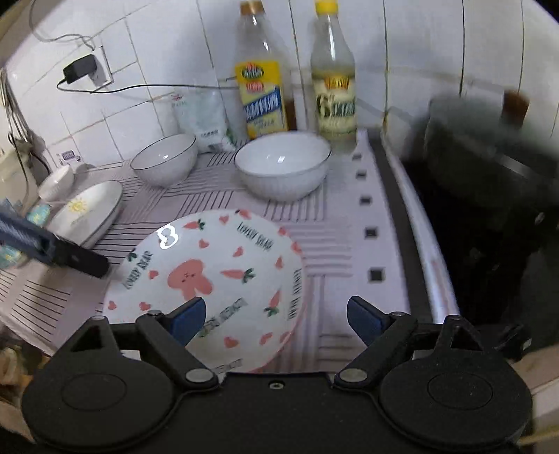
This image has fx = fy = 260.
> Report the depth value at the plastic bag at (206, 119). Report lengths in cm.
around 40.7 cm
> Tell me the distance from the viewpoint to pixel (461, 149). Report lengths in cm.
around 22.5 cm
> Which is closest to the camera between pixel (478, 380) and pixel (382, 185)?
pixel (478, 380)
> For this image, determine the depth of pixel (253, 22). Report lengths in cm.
around 27.1 cm
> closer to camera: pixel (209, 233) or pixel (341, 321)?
pixel (341, 321)
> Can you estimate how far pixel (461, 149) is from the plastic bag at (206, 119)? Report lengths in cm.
around 39.5 cm
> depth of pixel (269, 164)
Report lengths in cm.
around 34.6 cm
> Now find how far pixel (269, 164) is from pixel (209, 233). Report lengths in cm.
around 13.3 cm
